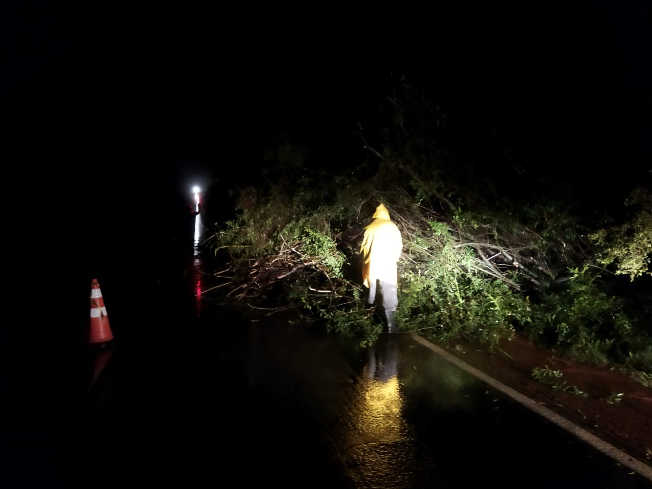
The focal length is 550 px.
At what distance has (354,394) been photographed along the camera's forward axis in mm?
5289

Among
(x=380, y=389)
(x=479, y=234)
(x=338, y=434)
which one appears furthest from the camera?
(x=479, y=234)

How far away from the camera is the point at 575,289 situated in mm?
7191

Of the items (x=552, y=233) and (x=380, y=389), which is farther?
(x=552, y=233)

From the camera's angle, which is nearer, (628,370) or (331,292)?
(628,370)

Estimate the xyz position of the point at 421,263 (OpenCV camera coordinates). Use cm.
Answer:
(146, 29, 838)

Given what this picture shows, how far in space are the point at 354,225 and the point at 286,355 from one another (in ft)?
12.9

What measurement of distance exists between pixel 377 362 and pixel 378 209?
7.24ft

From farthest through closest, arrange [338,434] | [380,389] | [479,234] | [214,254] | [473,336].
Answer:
[214,254] → [479,234] → [473,336] → [380,389] → [338,434]

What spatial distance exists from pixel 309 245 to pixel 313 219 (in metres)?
0.57

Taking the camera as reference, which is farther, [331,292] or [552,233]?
[331,292]

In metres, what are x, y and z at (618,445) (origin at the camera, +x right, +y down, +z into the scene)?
(2.26, 1.55, 4.23)

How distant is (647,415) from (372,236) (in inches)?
144

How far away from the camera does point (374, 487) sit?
12.1 feet

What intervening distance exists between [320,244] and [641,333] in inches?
200

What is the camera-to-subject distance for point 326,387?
5.47 m

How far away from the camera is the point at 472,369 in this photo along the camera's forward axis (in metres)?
5.89

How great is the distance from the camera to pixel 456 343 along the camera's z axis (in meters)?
6.78

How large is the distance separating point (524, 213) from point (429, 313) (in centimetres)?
188

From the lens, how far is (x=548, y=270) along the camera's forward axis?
8.00 m

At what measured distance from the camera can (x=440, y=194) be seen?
8.11 meters

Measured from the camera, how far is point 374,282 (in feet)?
24.5

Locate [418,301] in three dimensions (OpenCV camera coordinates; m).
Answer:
(1.36, 0.84, 8.05)
